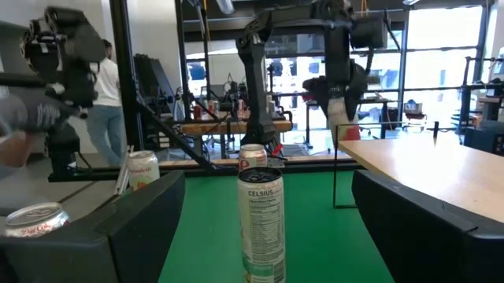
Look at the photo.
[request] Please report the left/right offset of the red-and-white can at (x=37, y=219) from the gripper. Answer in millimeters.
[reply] 269mm to the left to line up with the red-and-white can at (x=37, y=219).
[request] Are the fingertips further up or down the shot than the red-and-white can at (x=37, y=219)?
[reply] In the shot, the fingertips appear further up.
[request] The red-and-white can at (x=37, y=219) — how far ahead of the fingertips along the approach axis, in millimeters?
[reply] 158mm forward.
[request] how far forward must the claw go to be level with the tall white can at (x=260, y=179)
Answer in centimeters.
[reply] 14.8cm.
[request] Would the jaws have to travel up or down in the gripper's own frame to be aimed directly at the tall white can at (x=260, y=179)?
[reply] In the gripper's frame, pointing straight at the tall white can at (x=260, y=179) requires the gripper to move down.
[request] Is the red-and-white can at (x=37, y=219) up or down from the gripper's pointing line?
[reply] To aim directly at the red-and-white can at (x=37, y=219), the end effector must shift, in its own frame, down.
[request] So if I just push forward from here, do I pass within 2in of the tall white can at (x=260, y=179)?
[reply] No.
